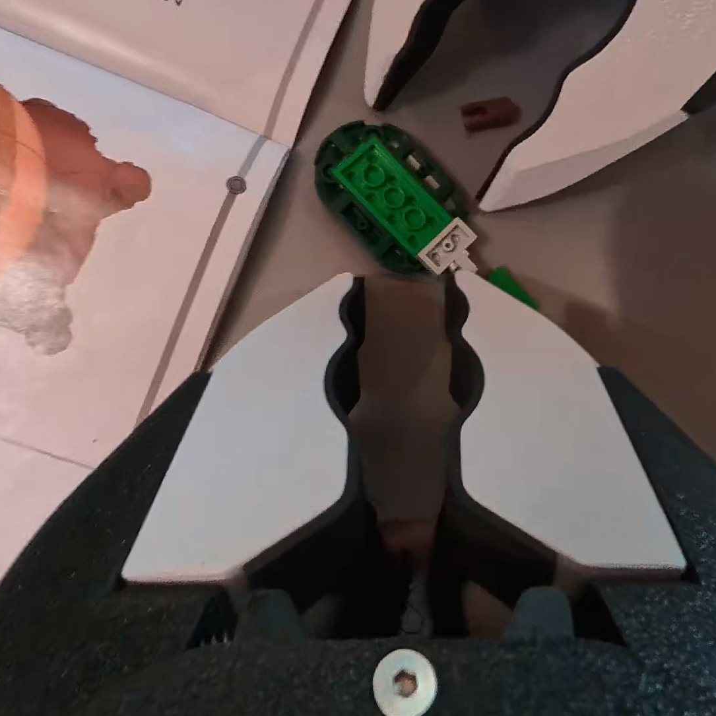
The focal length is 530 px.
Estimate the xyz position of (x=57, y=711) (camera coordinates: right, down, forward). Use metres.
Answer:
(-0.028, 0.034, 0.058)

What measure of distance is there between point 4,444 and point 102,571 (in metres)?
0.090

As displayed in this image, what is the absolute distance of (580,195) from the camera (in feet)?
0.498

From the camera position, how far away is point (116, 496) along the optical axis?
0.078 metres

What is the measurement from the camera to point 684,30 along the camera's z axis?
0.309 ft

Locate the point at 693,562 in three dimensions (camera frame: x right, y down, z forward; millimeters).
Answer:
(41, 24, 62)

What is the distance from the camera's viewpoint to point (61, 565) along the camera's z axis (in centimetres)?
7.0

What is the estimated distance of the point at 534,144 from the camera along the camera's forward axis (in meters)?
0.121

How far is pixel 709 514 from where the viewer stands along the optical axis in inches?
2.63

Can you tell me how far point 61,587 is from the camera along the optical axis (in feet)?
0.223

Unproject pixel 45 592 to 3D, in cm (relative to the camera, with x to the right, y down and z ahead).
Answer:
(-3.5, 2.6, 6.8)

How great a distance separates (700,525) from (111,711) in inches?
2.67

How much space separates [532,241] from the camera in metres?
0.151

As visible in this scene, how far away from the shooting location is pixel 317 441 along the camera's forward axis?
0.083 meters
